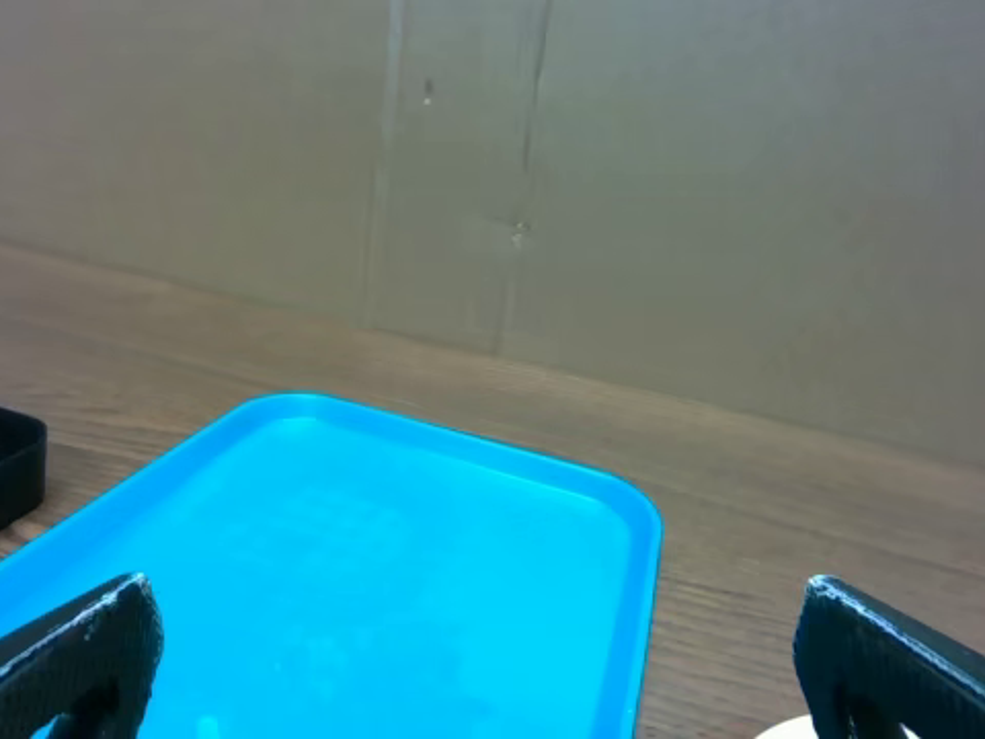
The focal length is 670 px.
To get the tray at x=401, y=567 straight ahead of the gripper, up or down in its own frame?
down
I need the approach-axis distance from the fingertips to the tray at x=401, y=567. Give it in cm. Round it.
22
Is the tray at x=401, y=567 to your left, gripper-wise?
yes
